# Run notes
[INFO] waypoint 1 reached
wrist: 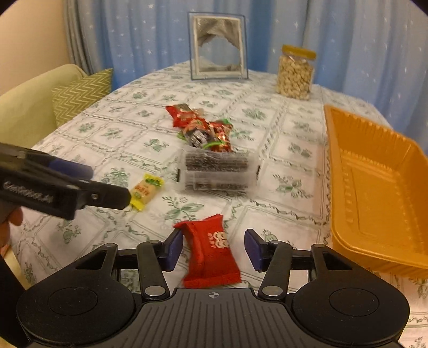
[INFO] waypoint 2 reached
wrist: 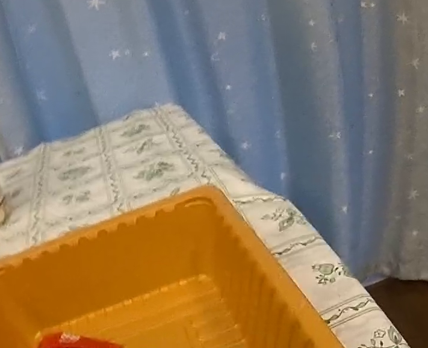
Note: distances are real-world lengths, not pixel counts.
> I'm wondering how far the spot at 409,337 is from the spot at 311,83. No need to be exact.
Close to 0.76 m.
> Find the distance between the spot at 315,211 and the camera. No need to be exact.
Approximately 1.05 m.
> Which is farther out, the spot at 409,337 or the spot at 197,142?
I think the spot at 409,337.
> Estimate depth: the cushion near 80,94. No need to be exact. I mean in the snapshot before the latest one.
Maybe 0.78 m.
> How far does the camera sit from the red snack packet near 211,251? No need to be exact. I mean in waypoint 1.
0.13 m or so.
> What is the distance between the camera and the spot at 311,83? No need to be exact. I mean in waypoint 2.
Maybe 0.88 m.
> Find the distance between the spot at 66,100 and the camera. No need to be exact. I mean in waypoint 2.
0.82 m from the camera.
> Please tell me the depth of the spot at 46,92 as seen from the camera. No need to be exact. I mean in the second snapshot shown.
It's about 0.81 m away.
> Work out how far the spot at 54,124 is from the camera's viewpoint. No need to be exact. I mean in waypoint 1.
Roughly 0.83 m.
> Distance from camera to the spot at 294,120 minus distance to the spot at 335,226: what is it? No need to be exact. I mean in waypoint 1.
By about 0.24 m.
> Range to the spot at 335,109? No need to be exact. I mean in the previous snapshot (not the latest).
0.27 m from the camera.
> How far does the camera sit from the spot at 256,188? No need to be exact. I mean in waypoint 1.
Around 0.22 m.
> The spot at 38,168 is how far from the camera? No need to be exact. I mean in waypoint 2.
About 0.65 m.
